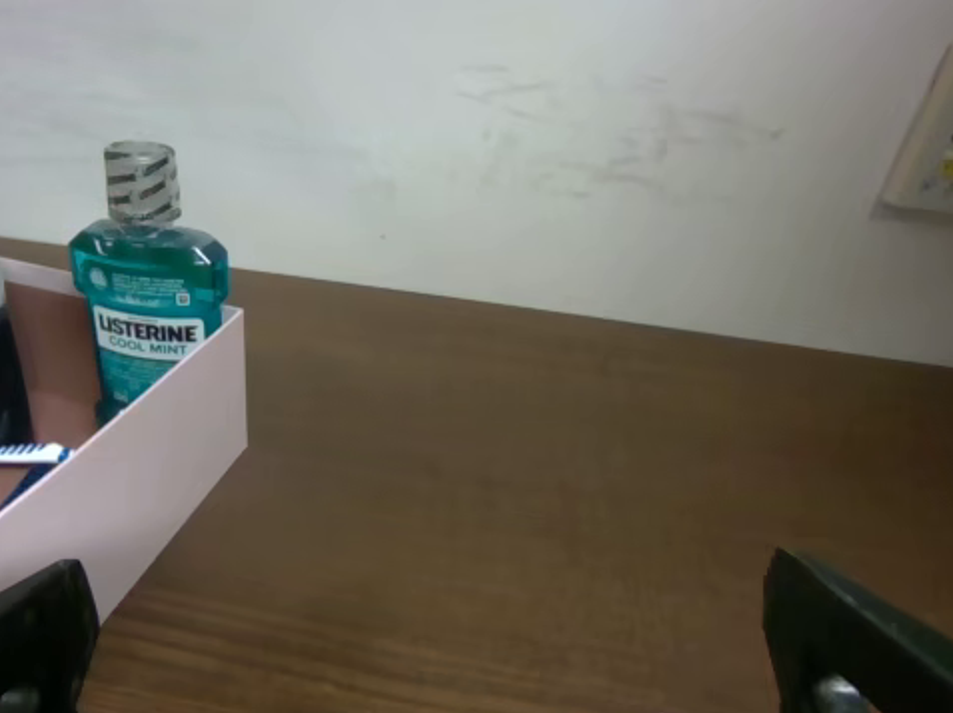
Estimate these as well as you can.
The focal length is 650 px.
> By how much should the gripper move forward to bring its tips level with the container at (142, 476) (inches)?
That'd be 6.4 in.
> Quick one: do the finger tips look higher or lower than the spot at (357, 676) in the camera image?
The finger tips are higher in the camera image.
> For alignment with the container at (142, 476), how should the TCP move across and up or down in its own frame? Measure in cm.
The gripper should go 11.6 cm left and 9.4 cm down.
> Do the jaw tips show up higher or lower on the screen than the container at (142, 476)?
In the camera image, the jaw tips appear lower than the container at (142, 476).
